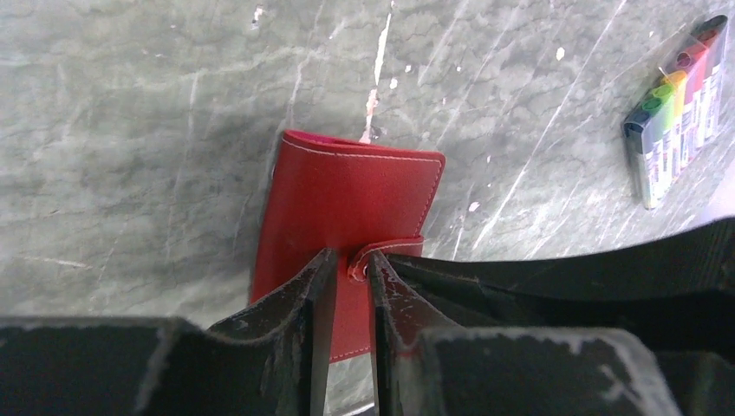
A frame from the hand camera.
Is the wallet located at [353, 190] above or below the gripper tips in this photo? Above.
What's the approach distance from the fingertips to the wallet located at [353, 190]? Approximately 0.7 inches.
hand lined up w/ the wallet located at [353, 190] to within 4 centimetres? Yes.
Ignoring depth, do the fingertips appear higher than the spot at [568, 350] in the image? Yes.
